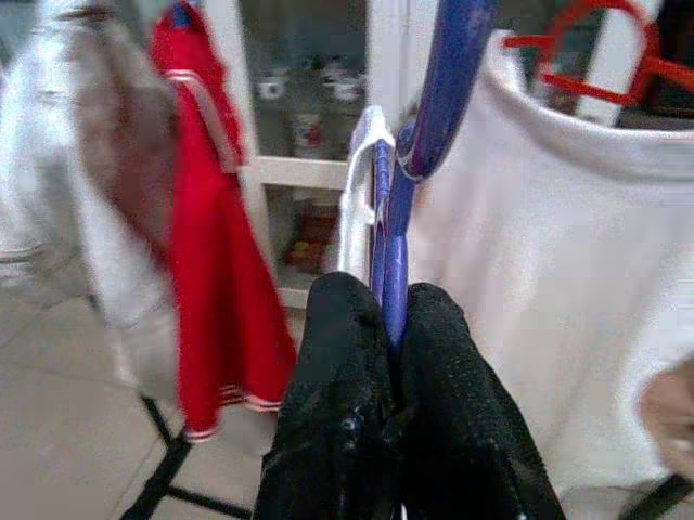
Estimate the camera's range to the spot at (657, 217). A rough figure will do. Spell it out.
Twenty-eight centimetres

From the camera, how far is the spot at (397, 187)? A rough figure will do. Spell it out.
Eight centimetres

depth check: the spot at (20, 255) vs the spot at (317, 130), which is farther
The spot at (317, 130)

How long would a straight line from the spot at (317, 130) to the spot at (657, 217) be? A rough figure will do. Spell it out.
Seventy-four centimetres

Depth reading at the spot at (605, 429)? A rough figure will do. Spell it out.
Thirty-seven centimetres

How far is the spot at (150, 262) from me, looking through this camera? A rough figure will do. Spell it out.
Thirty-three centimetres

